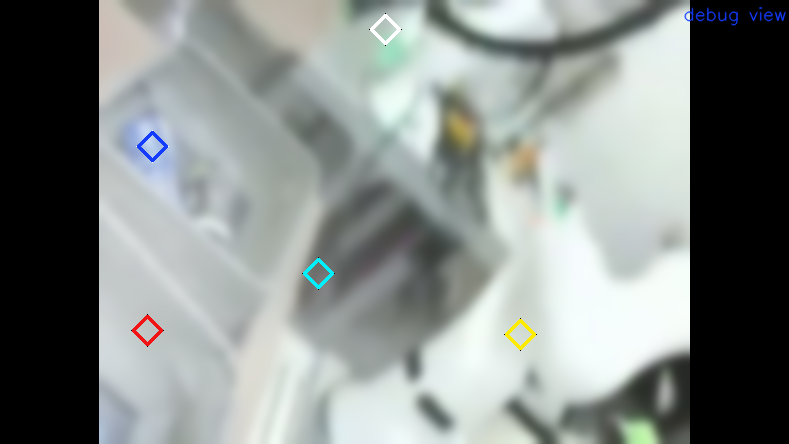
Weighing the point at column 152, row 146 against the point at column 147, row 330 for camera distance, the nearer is the point at column 147, row 330.
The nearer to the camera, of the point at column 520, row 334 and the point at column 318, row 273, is the point at column 520, row 334.
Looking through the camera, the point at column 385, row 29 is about 2579 millimetres away.
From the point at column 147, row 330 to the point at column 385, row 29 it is 2154 millimetres.
